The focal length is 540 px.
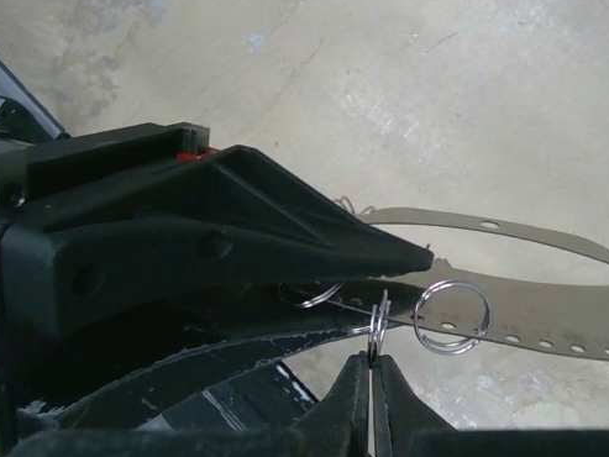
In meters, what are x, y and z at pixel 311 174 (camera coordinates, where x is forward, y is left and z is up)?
(0.437, -0.007, 0.043)

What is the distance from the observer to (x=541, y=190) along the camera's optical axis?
0.361 meters

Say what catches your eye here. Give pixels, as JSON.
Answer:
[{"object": "small split ring", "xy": [453, 315]}, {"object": "keyring", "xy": [487, 313]}]

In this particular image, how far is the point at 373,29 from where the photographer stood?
42.1 centimetres

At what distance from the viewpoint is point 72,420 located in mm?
130

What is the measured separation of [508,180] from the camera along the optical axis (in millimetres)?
371

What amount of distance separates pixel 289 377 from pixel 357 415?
1.165 feet

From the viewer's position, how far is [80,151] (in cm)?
14.4

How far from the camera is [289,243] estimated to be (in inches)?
6.10

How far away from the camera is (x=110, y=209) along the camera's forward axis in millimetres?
132

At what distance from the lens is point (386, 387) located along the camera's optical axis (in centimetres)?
10.4

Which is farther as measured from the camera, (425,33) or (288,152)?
(288,152)

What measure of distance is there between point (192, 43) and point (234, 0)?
5.3 centimetres

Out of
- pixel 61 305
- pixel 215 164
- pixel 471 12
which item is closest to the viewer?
pixel 61 305

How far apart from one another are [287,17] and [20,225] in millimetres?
381

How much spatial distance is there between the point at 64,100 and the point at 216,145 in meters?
0.178

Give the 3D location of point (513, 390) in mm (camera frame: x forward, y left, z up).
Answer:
(362, -148, -116)
